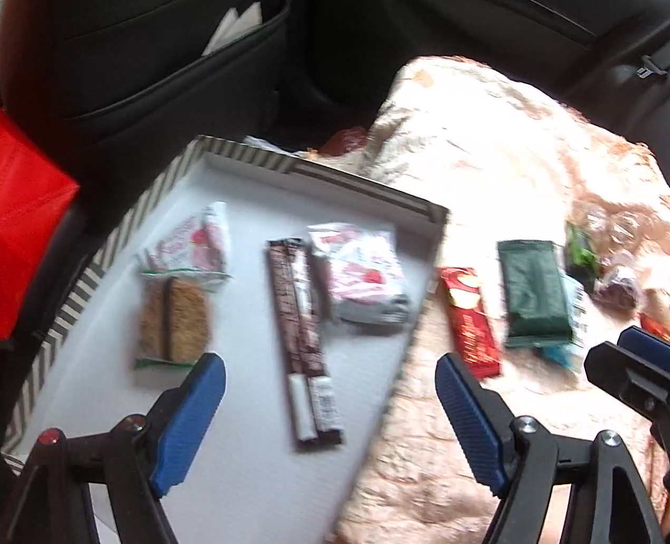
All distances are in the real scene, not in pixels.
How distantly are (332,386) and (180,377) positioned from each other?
101 mm

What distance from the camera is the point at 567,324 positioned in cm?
18.1

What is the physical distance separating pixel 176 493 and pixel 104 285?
16.3cm

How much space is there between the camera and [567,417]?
173mm

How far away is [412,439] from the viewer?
17.2 cm

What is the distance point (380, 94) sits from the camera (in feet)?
2.114

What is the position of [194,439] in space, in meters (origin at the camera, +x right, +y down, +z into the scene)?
(-0.042, 0.050, 0.081)

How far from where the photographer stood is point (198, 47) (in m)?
0.246

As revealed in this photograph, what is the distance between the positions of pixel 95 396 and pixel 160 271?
10.9 centimetres

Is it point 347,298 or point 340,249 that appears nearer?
point 347,298

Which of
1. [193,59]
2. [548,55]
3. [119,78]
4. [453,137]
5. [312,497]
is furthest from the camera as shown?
[548,55]

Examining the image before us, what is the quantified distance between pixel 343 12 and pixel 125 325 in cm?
64.5

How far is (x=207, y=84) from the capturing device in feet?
0.912

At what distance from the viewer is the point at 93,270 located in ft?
0.632

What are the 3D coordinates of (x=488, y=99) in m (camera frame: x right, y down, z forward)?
(0.248, -0.276, 0.426)

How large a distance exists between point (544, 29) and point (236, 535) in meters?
0.829

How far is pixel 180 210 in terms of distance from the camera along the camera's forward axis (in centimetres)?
25.3

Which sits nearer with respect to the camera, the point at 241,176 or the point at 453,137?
the point at 241,176

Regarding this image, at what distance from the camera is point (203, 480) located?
15.9cm

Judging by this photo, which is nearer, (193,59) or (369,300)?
(369,300)

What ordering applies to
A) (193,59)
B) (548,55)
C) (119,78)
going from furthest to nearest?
1. (548,55)
2. (193,59)
3. (119,78)

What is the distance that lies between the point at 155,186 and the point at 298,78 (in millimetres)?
549

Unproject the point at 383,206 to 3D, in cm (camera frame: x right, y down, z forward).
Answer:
(3.7, -5.0, 24.3)
